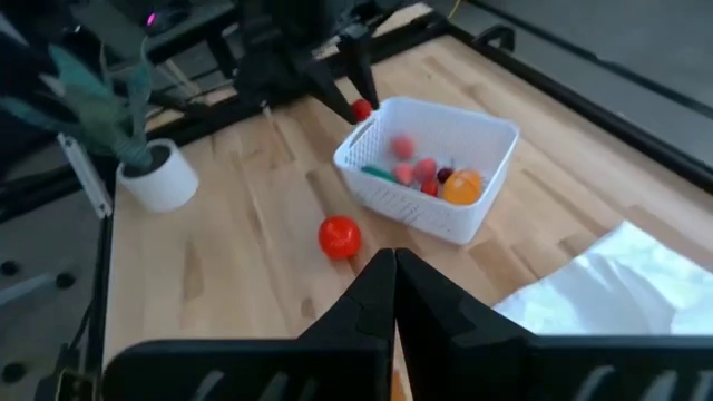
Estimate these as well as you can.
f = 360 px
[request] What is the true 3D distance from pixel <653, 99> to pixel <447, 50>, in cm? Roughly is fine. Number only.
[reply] 168
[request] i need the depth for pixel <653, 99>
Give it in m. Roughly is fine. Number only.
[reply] 1.80
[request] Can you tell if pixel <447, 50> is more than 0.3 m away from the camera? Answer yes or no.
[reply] Yes
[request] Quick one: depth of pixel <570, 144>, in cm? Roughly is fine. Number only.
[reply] 51
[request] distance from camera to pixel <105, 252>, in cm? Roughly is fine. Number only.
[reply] 55
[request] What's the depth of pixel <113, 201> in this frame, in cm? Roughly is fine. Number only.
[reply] 63
